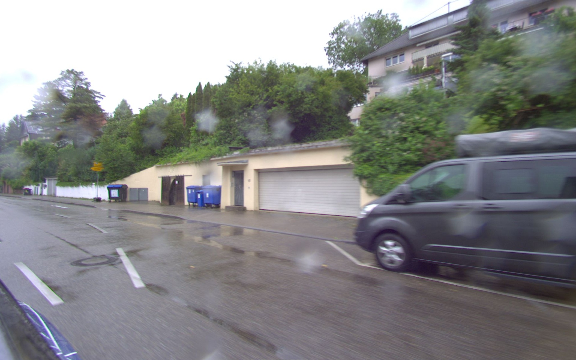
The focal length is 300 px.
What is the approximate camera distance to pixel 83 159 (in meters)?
31.0

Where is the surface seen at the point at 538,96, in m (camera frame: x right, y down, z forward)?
(6.63, -2.10, 7.80)

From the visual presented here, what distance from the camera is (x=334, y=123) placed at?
23.8 metres

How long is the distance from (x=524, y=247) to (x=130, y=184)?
27.6m

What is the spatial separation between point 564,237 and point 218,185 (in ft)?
54.7

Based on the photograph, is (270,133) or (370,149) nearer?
(370,149)

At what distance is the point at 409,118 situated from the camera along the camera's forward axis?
1026 cm

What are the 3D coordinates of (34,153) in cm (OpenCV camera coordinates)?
(-4552, -451, 5460)

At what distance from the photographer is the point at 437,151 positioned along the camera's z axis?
30.1 ft

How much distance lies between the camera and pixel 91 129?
188 ft

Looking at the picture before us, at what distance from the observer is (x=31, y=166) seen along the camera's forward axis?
178 feet

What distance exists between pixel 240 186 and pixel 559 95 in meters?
14.2

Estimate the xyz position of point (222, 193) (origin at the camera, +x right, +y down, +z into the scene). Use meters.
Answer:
(-3.56, 0.81, 17.38)

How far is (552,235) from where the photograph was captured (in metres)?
3.82

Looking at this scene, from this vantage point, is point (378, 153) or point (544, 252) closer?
point (544, 252)

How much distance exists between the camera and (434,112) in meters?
10.3

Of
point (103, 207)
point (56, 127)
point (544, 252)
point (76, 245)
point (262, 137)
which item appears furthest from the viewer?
point (56, 127)

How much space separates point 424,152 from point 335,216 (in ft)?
15.7

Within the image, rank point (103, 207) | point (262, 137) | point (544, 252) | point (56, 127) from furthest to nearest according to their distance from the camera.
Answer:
point (56, 127) → point (103, 207) → point (262, 137) → point (544, 252)

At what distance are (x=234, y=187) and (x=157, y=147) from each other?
52.1ft

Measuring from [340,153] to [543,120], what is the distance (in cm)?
638

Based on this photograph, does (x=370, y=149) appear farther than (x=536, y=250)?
Yes

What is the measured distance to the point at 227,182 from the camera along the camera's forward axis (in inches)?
686
